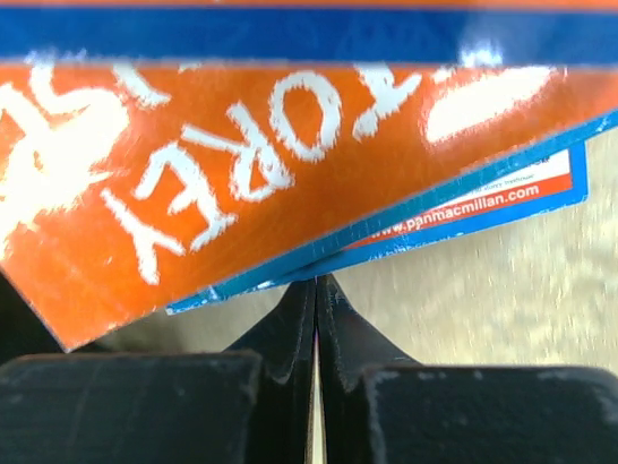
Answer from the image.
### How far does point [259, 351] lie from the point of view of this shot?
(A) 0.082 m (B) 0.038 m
A

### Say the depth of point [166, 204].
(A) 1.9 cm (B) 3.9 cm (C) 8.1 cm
C

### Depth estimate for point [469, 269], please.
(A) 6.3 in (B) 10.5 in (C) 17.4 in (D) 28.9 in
A

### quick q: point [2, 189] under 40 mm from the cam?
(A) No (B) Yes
A

